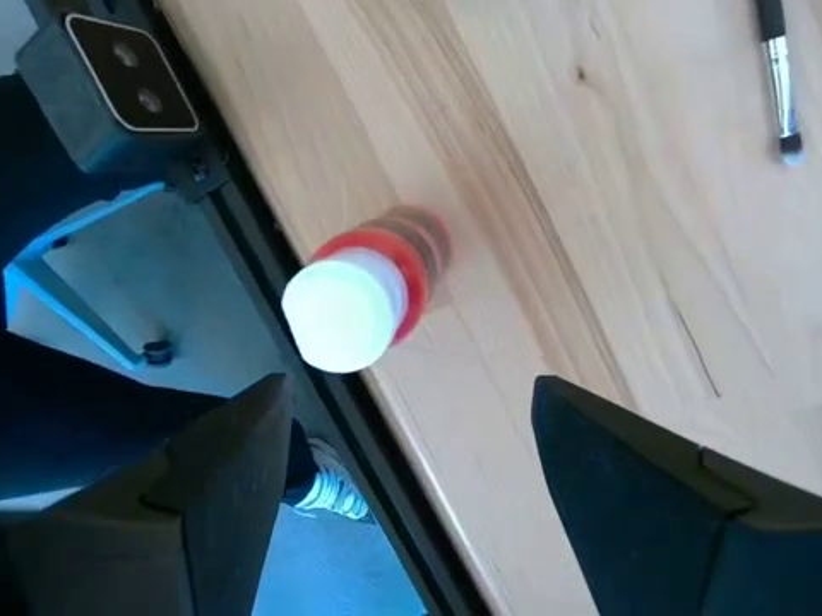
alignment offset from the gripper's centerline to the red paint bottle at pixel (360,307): 0.012 meters to the left / 0.011 meters up.
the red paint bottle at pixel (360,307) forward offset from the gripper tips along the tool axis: 0.021 meters.
